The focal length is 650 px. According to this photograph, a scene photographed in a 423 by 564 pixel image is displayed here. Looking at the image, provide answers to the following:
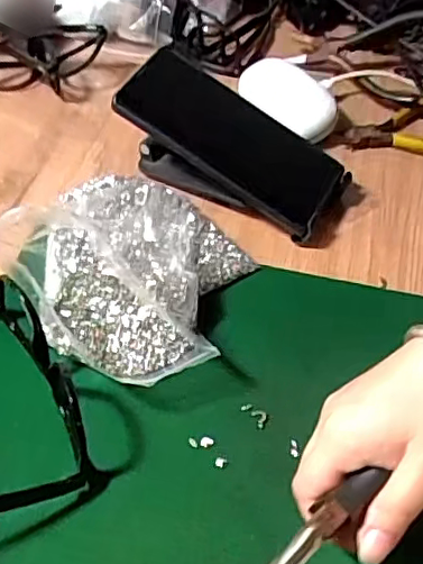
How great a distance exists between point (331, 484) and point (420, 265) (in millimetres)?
215

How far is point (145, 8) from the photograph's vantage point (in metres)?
0.631

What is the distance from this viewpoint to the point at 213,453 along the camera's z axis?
1.194ft

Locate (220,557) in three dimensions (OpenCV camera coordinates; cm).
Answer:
(0.5, 14.3, 32.7)

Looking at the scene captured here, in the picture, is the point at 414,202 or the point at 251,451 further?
the point at 414,202

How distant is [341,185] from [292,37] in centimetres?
23.7

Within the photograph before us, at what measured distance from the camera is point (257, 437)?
37.2 centimetres

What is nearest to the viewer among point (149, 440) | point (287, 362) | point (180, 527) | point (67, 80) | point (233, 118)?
point (180, 527)

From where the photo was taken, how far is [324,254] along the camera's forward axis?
464 millimetres

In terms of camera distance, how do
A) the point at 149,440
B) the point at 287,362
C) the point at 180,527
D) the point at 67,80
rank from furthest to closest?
1. the point at 67,80
2. the point at 287,362
3. the point at 149,440
4. the point at 180,527

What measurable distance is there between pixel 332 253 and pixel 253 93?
201 mm

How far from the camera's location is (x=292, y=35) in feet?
2.142

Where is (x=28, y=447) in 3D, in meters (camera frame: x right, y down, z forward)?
(-0.106, 0.096, 0.368)

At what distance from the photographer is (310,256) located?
0.463m

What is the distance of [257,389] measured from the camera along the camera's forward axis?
1.289 ft

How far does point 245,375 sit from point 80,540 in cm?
13.7

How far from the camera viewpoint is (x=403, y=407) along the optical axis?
0.286 m

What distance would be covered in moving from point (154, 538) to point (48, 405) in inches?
4.07

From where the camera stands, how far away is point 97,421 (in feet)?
1.232

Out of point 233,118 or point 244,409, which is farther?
point 233,118

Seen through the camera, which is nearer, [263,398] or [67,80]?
[263,398]

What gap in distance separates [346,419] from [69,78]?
1.478 feet

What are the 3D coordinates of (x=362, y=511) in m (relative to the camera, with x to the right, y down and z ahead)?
(0.068, 0.103, 0.284)
